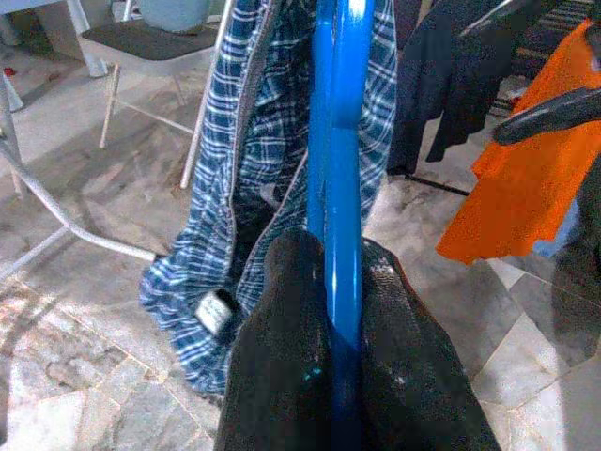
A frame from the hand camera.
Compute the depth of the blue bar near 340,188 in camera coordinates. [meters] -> 0.074 meters
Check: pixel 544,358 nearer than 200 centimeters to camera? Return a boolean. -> True
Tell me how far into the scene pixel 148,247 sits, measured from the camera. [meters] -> 1.080 meters
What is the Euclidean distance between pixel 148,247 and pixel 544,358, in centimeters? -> 108.3 centimeters
